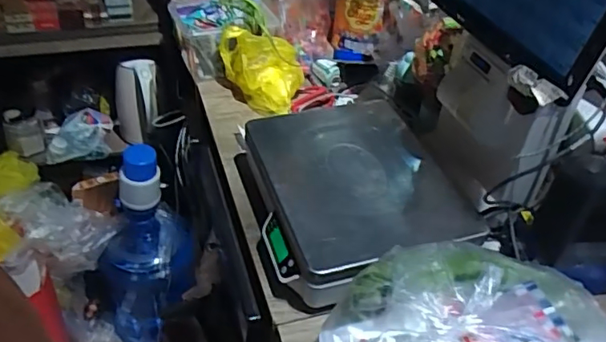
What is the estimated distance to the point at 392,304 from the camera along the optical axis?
53.1cm

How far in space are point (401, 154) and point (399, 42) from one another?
1.184 feet

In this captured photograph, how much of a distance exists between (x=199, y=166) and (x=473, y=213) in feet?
2.138

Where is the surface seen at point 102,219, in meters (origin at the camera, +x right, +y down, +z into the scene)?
(-0.511, 0.123, 1.394)

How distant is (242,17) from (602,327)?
0.826 metres

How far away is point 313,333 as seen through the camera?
27.57 inches

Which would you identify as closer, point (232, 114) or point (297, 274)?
point (297, 274)

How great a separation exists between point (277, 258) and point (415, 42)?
0.510 metres

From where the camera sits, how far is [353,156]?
855 mm

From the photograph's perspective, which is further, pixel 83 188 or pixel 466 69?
pixel 83 188

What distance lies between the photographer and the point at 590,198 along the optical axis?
0.642 m

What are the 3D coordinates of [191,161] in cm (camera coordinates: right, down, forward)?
(-25.7, -2.1, 126.9)

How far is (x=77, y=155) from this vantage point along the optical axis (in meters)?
1.501

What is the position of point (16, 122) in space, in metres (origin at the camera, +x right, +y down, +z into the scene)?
(-0.769, -0.130, 1.471)

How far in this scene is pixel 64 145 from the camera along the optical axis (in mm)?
1466

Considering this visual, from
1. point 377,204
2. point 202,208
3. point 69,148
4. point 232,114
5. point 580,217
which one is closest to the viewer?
point 580,217

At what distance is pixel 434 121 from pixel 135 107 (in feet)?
2.927

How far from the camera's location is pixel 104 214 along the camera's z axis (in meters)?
1.394

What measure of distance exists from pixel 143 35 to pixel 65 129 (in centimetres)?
32.4

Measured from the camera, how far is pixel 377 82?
45.07 inches

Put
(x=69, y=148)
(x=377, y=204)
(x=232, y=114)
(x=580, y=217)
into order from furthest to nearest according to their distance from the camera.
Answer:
1. (x=69, y=148)
2. (x=232, y=114)
3. (x=377, y=204)
4. (x=580, y=217)

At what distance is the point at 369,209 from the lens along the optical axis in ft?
2.486
